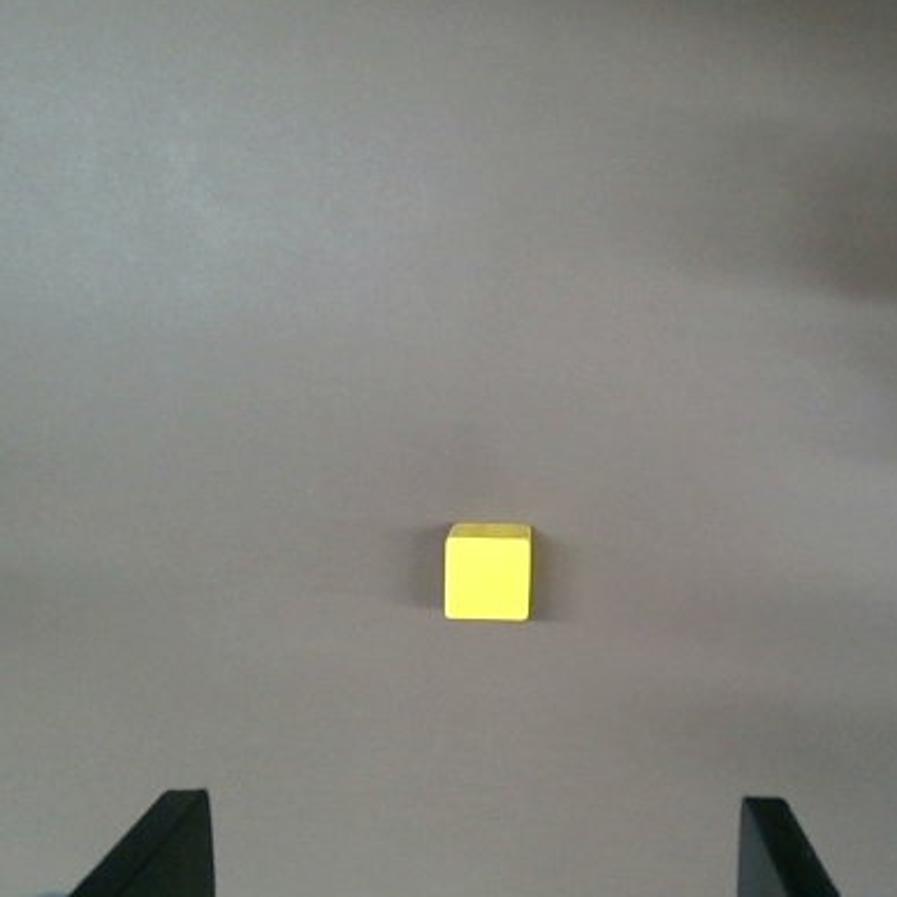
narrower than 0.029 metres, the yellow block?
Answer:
No.
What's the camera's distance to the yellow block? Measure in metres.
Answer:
0.523
